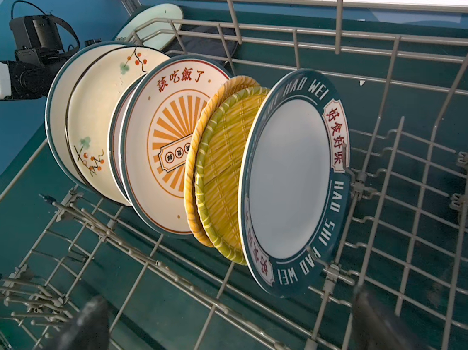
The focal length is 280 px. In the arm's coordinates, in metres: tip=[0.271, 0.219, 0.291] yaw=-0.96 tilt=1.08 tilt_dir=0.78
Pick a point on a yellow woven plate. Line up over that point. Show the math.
Yellow woven plate: pixel (221, 148)
Going straight down, the gripper lands at: (293, 335)
Gap right in the image ≈ -0.036 m
Gap up in the image ≈ 0.144 m
Image right, in the arm's axes = (cos(yaw), sin(yaw)) = (cos(-0.96), sin(-0.96)) = (0.574, -0.819)
Image up, in the arm's axes = (-sin(yaw), cos(yaw)) = (0.819, 0.574)
Move = gap right * image right + gap up * image up = -0.036 * (0.574, -0.819) + 0.144 * (0.819, 0.574) = (0.097, 0.112) m
Target = tip + move = (0.271, 0.219) + (0.097, 0.112) = (0.368, 0.331) m
Distance to move = sqrt(0.097^2 + 0.112^2) = 0.148 m
Already lined up (within 0.02 m)? 0.148 >= 0.02, so no
